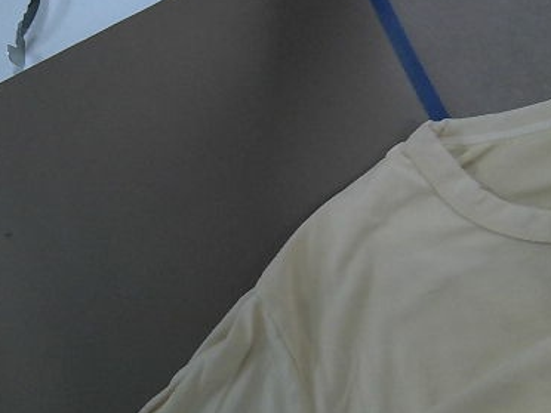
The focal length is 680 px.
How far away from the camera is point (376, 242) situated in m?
0.379

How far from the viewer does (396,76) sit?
40.6 cm

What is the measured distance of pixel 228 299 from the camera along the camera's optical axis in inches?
15.41

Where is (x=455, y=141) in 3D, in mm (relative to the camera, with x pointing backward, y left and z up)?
(-384, -99, 36)

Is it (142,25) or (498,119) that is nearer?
(498,119)

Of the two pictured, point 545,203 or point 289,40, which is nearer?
point 545,203

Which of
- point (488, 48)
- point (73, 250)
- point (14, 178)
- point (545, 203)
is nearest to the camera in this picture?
point (545, 203)

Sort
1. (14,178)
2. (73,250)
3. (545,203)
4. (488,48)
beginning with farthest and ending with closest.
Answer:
(14,178)
(73,250)
(488,48)
(545,203)

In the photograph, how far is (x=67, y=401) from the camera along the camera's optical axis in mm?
397

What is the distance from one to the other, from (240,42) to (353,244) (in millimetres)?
154

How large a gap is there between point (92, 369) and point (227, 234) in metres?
0.113

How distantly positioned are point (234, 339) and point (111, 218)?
11.3cm

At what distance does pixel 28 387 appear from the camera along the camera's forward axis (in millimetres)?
406

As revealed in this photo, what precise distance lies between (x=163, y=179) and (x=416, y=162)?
0.153m

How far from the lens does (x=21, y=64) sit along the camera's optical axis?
2.000 feet

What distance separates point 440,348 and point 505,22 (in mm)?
188

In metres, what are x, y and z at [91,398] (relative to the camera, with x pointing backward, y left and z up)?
(-0.394, 0.107, -0.112)

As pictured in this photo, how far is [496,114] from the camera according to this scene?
15.13 inches

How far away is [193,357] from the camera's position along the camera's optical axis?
387 mm

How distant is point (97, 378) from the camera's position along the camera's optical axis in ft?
1.302

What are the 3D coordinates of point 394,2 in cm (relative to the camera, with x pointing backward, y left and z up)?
(-42.0, -7.2, 12.4)

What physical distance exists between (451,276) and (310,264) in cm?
7.5

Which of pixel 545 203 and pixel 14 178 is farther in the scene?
pixel 14 178
